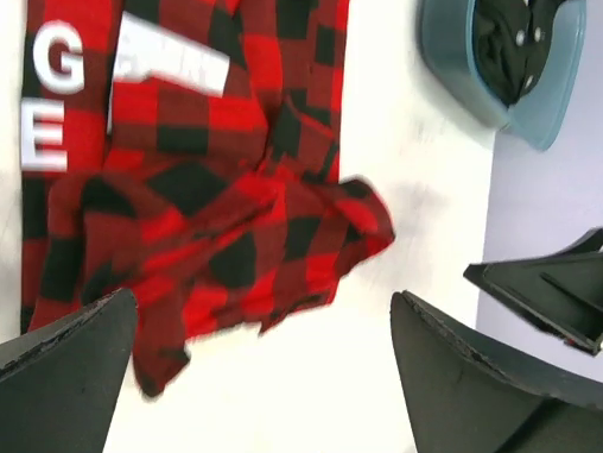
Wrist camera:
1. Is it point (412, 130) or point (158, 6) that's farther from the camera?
point (412, 130)
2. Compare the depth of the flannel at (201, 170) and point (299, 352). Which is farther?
point (299, 352)
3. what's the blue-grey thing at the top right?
it looks like an open bin or tub with something dark inside.
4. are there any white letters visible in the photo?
yes, there are
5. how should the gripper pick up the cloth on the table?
pinch a raised fold and lift gently
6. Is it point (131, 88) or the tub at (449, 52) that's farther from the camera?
the tub at (449, 52)
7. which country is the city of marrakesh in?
marrakesh is in morocco.
